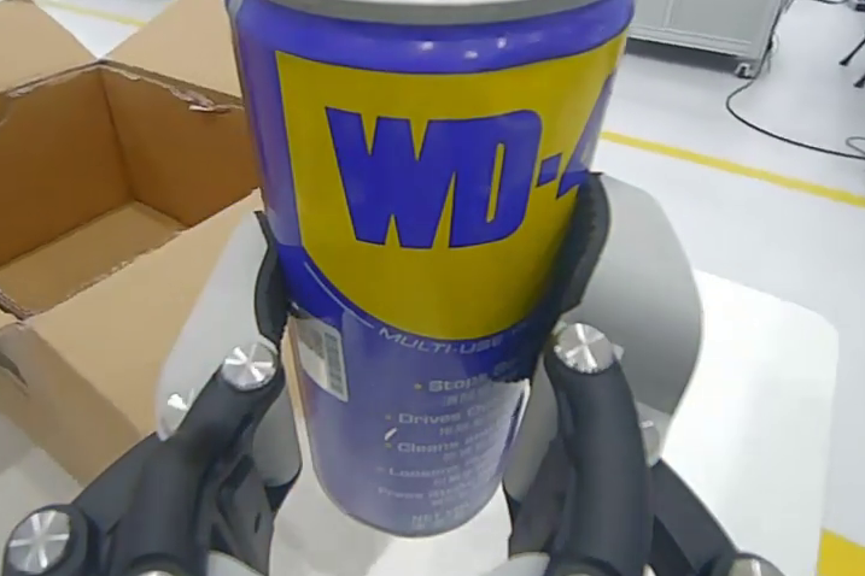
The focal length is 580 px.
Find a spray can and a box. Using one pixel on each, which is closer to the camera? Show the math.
Spray can: at (432, 3), depth ≈ 6.7 cm
Box: at (24, 205), depth ≈ 52.7 cm
Depths: 6.7 < 52.7
Closer to the camera: spray can
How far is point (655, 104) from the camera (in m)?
2.651
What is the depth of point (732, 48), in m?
2.948
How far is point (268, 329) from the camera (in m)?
0.099
